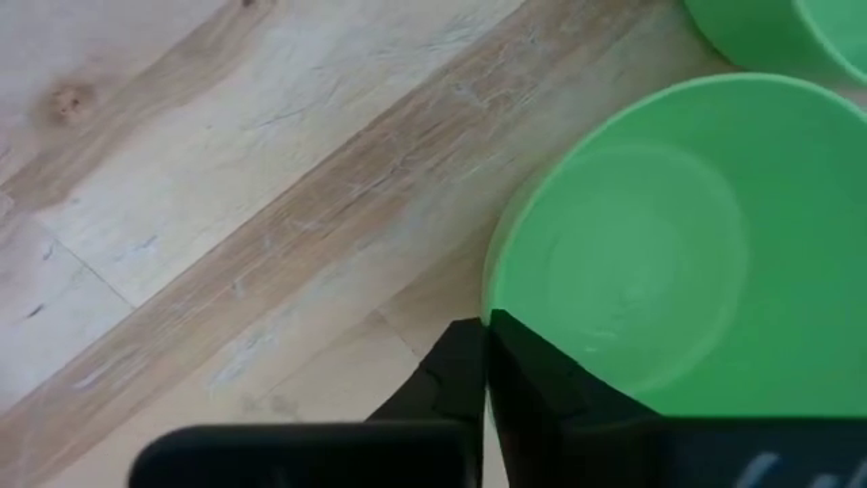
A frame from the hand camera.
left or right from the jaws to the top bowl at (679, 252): right
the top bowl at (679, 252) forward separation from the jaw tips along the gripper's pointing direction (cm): 4
